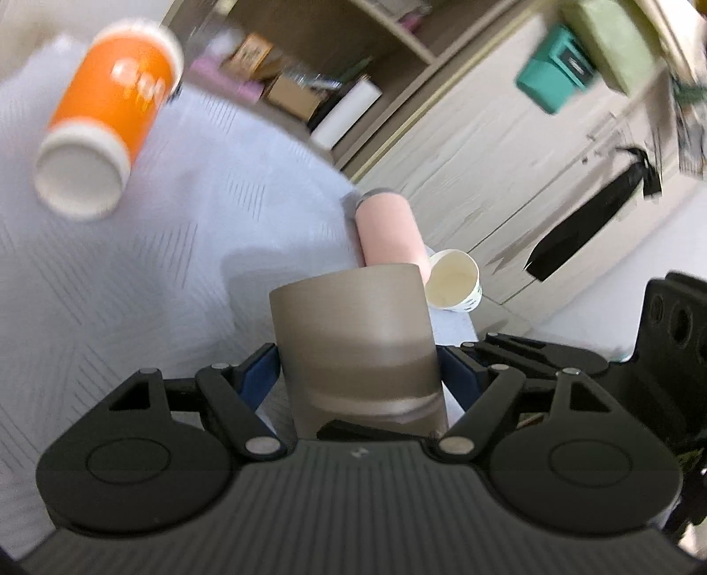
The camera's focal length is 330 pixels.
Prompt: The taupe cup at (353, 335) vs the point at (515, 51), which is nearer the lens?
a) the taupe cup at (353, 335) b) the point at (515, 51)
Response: a)

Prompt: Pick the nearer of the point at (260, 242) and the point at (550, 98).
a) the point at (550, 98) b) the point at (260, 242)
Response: b)

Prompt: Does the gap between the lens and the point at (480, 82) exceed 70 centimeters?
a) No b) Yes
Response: a)

